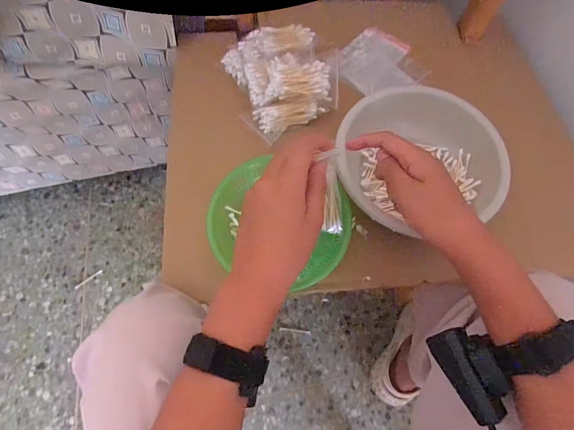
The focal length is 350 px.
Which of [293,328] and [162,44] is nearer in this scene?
[162,44]

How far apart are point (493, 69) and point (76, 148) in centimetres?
85.9

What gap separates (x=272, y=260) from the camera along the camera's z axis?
288 mm

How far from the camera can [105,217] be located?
0.921 m

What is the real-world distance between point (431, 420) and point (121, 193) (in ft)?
2.927

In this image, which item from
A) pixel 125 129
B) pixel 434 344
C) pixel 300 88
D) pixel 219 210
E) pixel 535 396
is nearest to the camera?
pixel 535 396

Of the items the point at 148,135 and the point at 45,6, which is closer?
the point at 45,6

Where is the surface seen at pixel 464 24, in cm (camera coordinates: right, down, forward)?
(30.5, -32.8, 59.3)

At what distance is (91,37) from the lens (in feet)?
1.814

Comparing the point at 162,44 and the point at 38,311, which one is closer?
the point at 162,44

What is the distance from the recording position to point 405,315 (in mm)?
823

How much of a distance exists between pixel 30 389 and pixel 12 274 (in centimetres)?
28.2

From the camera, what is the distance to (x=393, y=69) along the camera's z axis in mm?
536

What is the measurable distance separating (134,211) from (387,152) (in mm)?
785

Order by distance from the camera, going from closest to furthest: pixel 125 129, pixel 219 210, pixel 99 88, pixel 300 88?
pixel 219 210, pixel 300 88, pixel 99 88, pixel 125 129

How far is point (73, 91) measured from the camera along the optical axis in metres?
0.651

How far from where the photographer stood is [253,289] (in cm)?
28.1

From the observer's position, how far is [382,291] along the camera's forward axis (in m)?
0.846

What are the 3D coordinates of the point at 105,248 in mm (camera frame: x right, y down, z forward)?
(-465, 86, 883)

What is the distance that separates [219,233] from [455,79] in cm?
54.4

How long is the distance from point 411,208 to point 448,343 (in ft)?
0.378

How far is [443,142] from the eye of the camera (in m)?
0.459

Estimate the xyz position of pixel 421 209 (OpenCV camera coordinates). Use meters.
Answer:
(0.115, -0.004, 0.294)
